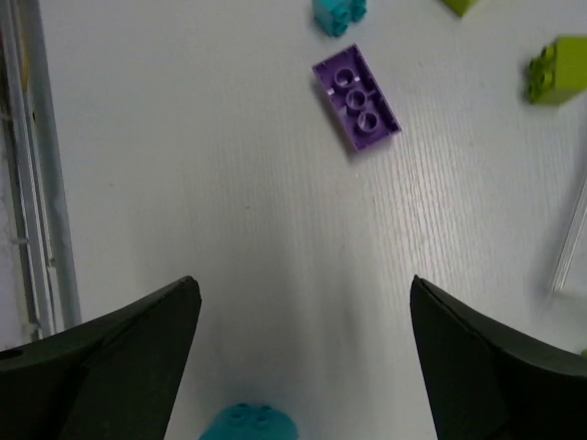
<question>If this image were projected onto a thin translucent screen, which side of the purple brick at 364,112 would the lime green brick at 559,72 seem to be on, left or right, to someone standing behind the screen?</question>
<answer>left</answer>
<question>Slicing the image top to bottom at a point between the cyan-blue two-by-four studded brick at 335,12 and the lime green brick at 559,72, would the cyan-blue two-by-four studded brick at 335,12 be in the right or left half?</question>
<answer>left</answer>
